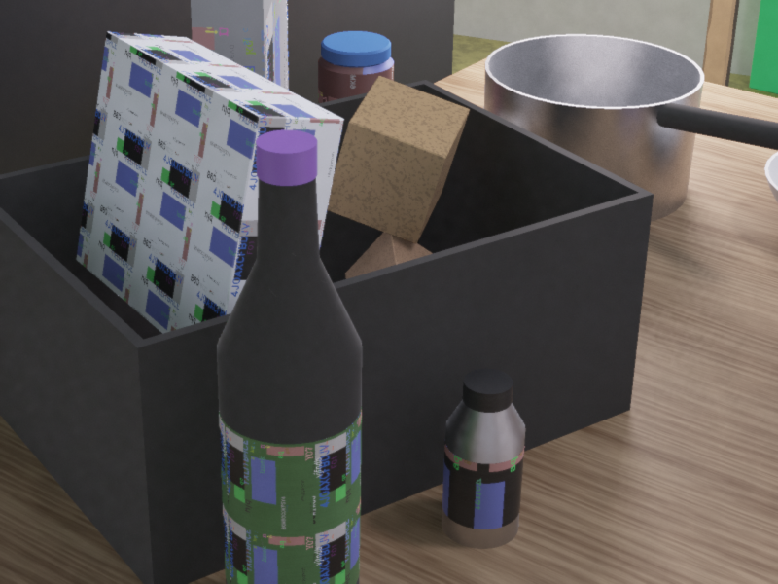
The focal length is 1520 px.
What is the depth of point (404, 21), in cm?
180.8
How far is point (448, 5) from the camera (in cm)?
187.8
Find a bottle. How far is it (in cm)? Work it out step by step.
Position in the image: (483, 463)
Endpoints: (480, 548), (487, 369)
Apparent size = √((487 − 480)² + (548 − 369)²) = 179 px
Physical size ≈ 11.4 cm
Depth = focal length × physical size ÷ apparent size = 1520 × 11.4 ÷ 179 = 96.8 cm
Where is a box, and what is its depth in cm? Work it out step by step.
Position in the image: (396, 159)
Endpoints: (369, 226), (420, 90)
Apparent size = √((420 − 369)² + (226 − 90)²) = 145 px
Physical size ≈ 10.6 cm
Depth = focal length × physical size ÷ apparent size = 1520 × 10.6 ÷ 145 = 111.1 cm
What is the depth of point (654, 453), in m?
1.05
